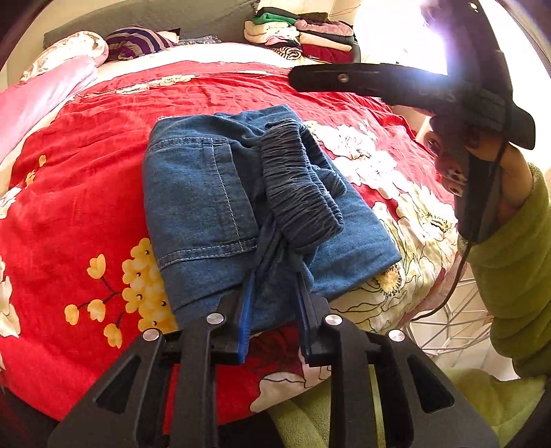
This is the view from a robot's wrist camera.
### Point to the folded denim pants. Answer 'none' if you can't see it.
(247,207)

